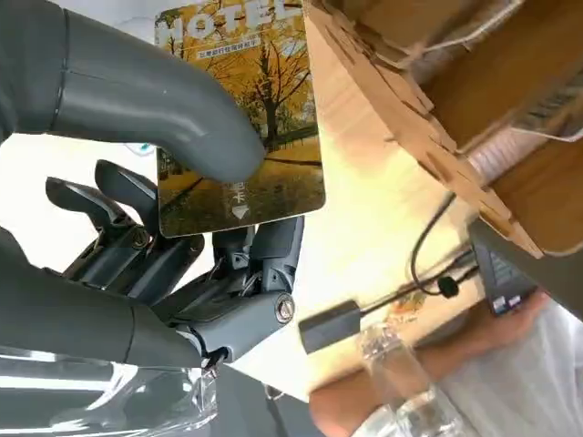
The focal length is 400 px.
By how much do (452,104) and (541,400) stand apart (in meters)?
0.507

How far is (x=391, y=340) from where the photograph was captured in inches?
19.23

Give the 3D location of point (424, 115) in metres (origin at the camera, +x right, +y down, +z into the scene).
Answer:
(0.063, -0.050, 0.197)

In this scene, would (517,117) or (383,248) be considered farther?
(383,248)

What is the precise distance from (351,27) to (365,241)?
226mm

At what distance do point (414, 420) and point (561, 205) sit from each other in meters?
0.297

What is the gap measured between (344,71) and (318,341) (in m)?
0.296

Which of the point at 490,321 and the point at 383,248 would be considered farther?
the point at 490,321

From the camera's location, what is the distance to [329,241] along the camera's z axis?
365 millimetres

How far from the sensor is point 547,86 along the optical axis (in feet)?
0.632

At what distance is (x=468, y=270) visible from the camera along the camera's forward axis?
1.594 feet

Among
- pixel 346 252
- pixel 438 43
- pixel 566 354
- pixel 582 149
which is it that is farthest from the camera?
pixel 566 354

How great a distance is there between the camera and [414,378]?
1.491 feet

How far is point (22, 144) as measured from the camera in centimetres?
22.1

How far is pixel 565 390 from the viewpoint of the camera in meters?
0.544

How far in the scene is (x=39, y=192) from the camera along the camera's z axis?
0.799 feet

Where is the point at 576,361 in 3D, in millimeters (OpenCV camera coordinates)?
(385, 196, 567)
